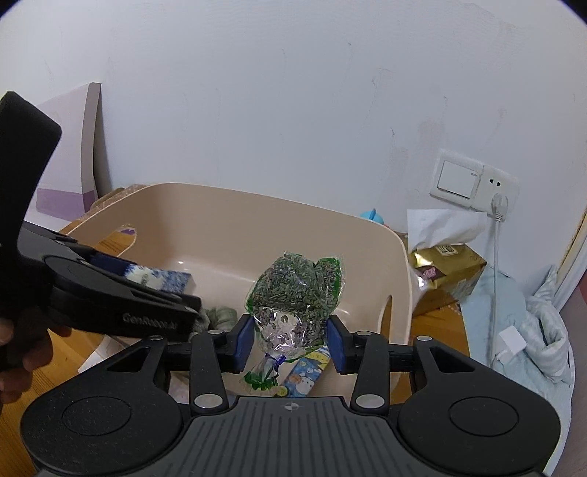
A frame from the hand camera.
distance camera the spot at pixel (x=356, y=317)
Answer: Approximately 291 millimeters
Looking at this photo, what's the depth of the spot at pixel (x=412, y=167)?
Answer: Approximately 427 millimeters
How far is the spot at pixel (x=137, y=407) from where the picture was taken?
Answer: Approximately 49 millimeters
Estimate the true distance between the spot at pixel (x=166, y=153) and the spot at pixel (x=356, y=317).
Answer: Approximately 532 millimeters
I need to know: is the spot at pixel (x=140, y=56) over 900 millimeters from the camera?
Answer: Nope
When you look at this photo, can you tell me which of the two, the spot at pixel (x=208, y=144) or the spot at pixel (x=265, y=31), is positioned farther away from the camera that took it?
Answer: The spot at pixel (x=208, y=144)
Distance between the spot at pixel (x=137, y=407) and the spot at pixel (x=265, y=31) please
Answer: Approximately 526 millimeters
